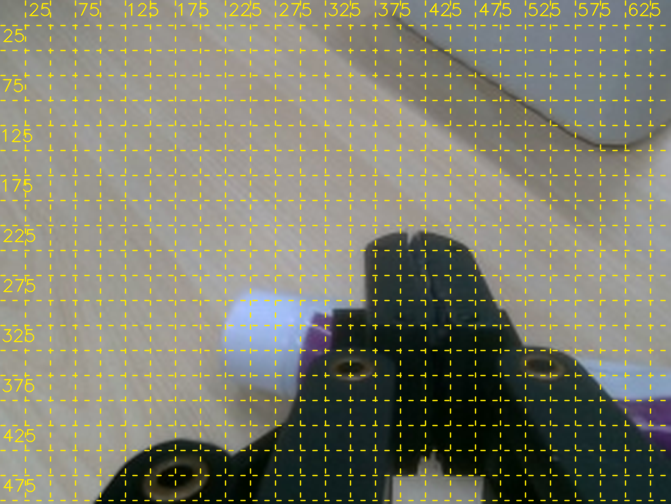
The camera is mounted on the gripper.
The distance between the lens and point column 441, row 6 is 23.4 cm.
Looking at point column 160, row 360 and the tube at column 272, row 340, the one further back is point column 160, row 360.
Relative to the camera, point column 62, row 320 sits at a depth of 18.2 cm.
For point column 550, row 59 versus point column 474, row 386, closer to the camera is point column 474, row 386.
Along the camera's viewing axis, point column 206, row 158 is 22.1 cm out.
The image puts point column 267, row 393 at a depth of 16.4 cm.
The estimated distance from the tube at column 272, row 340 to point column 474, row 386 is 7.4 cm.
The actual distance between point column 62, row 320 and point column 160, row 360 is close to 3.8 cm.
